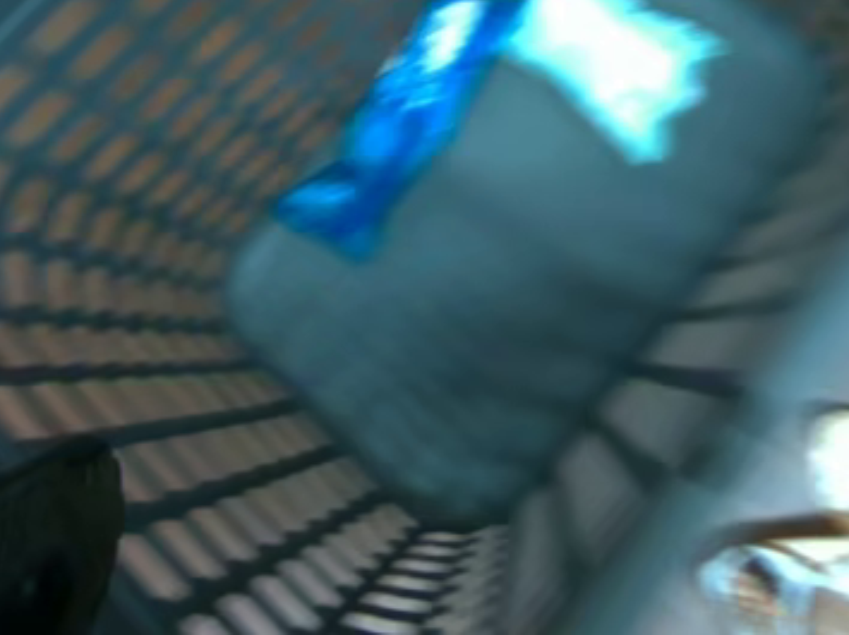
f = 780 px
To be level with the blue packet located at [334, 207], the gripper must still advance 33 centimetres.
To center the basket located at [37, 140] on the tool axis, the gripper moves 19 centimetres to the left and 4 centimetres down.
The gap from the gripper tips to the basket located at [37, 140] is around 29 centimetres.
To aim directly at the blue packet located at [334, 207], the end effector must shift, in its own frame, down.
